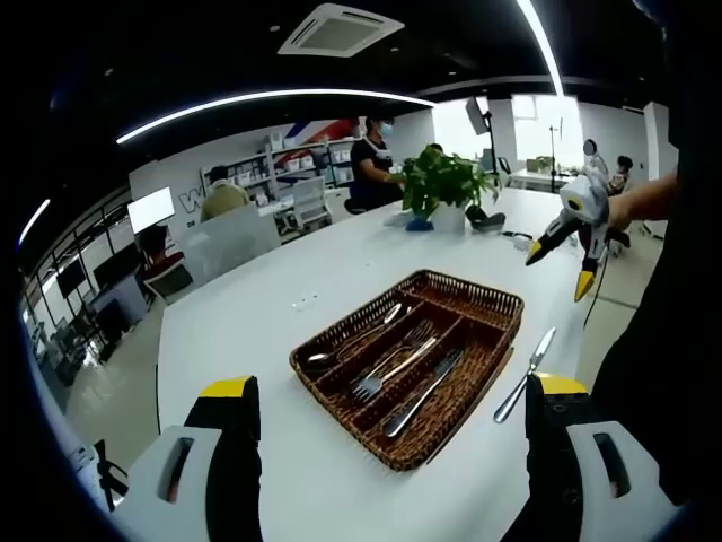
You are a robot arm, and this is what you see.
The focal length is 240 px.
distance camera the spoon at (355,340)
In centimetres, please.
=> 42.9 cm
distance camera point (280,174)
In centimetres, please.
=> 439.2 cm
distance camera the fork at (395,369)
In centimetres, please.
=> 35.1 cm
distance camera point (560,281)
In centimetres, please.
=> 48.3 cm
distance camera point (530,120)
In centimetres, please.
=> 355.6 cm
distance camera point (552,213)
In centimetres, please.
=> 98.4 cm
